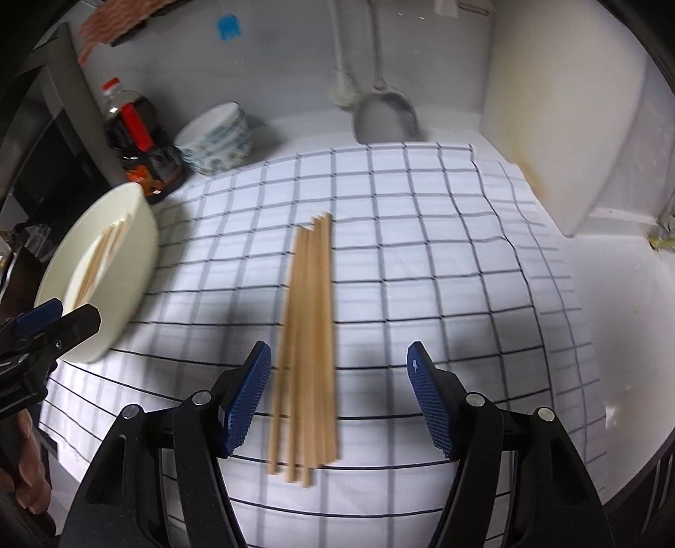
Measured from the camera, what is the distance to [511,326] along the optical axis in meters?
0.19

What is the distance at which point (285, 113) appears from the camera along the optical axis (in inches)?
14.40

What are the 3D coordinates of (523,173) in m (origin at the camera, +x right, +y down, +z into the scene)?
(0.266, -0.164, 0.277)

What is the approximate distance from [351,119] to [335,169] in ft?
0.50

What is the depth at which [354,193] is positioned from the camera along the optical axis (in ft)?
0.96

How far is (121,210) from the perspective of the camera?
31.7cm

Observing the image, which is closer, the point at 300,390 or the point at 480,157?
the point at 300,390

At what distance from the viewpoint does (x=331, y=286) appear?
0.23 meters

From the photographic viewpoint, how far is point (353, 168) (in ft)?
1.00

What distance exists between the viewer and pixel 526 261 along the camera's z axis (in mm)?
215

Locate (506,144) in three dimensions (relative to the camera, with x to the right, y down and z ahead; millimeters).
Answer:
(263, -225, 299)

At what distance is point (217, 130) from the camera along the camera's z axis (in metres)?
0.28

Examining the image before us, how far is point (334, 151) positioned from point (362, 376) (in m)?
0.28

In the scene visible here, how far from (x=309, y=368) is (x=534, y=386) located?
0.611 ft

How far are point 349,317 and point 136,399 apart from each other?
0.24 m

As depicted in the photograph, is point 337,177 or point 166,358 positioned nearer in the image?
point 166,358

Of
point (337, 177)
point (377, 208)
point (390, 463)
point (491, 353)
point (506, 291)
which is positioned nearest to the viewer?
point (390, 463)

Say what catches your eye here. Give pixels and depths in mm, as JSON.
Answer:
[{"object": "checked cloth", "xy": [422, 252], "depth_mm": 237}, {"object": "bowl", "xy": [135, 261], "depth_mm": 228}]
